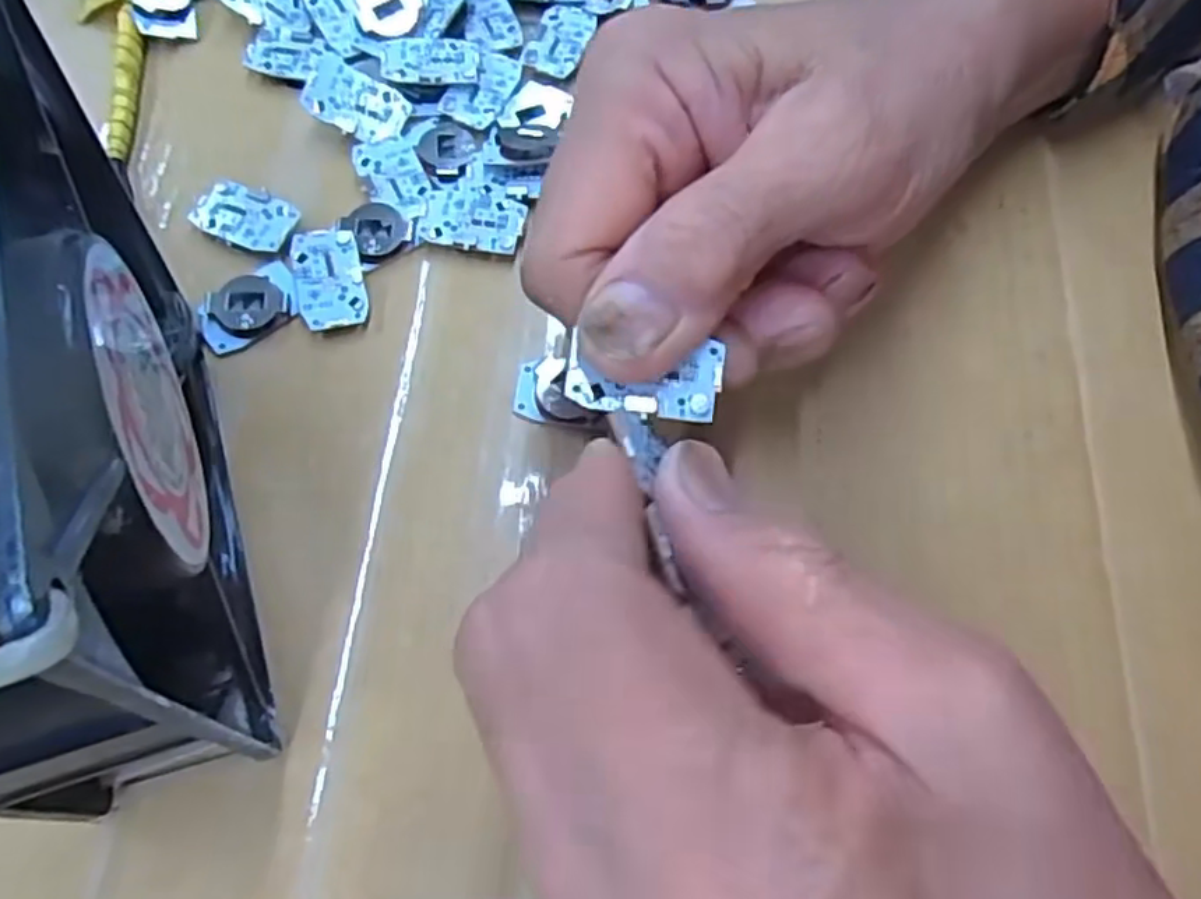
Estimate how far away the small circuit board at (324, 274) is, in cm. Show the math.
Endpoints: (319, 230), (337, 329)
Real span ≈ 2.8 cm
Span in the image = √((337 - 319)² + (329 - 230)²) = 101 px
Focal length ≈ 830 px
Distance from the camera = focal length × real span / span in the image = 830 × 2.8 / 101 = 23.0 cm
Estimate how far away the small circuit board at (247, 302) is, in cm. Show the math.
Endpoints: (202, 336), (293, 278)
Real span ≈ 2.9 cm
Span in the image = √((293 - 202)² + (336 - 278)²) = 108 px
Distance from the camera = focal length × real span / span in the image = 830 × 2.9 / 108 = 22.3 cm
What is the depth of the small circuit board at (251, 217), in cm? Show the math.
Endpoints: (198, 197), (290, 237)
Real span ≈ 2.9 cm
Span in the image = √((290 - 198)² + (237 - 197)²) = 100 px
Distance from the camera = focal length × real span / span in the image = 830 × 2.9 / 100 = 24.1 cm
